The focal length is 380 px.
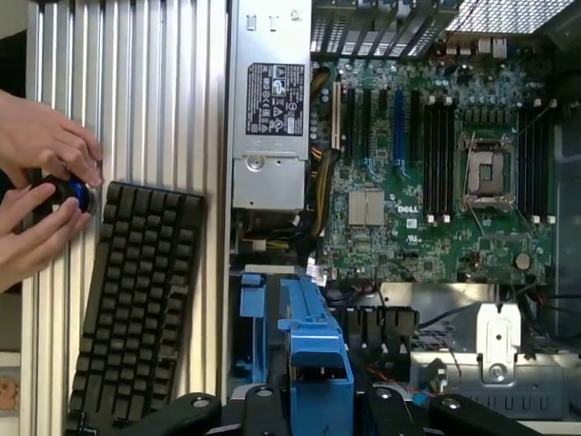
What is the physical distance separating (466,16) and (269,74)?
246 mm

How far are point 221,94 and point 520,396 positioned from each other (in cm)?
49.5

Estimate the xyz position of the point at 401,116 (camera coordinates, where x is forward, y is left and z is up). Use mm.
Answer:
(480, -142, 130)

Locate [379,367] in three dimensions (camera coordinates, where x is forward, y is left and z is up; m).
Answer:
(0.394, -0.094, -0.158)

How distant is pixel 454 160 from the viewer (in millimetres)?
482

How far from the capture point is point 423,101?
0.484 meters

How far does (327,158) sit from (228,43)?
5.87 inches

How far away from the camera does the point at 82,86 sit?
490 millimetres

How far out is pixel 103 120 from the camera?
489 millimetres

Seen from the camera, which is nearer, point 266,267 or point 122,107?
point 266,267

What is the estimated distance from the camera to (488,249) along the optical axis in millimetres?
485

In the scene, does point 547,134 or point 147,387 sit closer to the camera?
point 147,387

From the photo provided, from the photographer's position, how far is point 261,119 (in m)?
0.330

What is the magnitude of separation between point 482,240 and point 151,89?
475mm

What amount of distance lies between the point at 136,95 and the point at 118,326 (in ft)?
0.973

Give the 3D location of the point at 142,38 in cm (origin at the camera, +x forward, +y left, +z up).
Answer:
(49.1, 19.7, 23.9)

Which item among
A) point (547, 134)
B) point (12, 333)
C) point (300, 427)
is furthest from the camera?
point (12, 333)

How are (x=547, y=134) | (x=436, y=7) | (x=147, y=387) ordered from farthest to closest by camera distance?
(x=547, y=134), (x=147, y=387), (x=436, y=7)

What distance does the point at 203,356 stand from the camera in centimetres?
48.8

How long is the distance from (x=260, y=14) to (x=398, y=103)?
22.5cm

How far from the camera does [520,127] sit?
48.7 centimetres

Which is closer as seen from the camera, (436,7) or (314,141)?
(436,7)

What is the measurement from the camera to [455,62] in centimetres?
48.1
